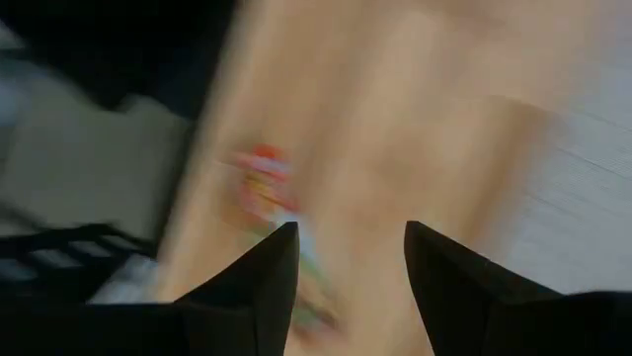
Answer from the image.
The red-pink bar near x=264, y=193 sideways from the fingers: how far? -> Left by 54 mm.
Tell me how much farther the gripper must advance to line up with the red-pink bar near x=264, y=193. -> 125 mm.
